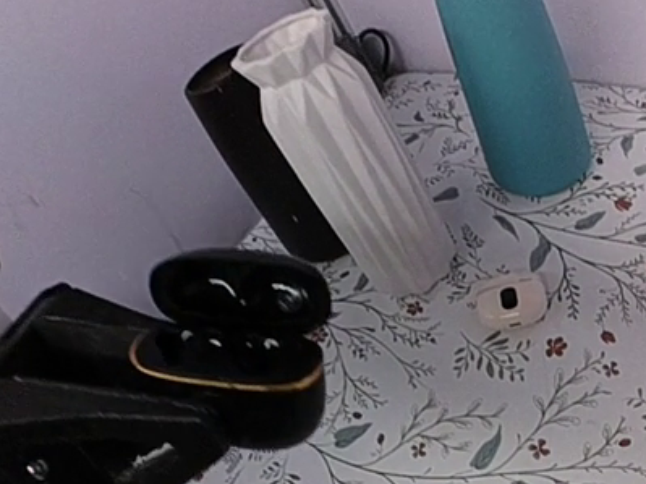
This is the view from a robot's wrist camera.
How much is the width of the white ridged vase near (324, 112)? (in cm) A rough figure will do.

7

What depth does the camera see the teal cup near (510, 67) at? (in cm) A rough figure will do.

37

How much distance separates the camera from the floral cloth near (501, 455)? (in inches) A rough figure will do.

14

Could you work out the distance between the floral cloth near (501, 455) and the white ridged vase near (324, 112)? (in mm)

253

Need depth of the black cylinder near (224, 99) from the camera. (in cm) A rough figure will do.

39

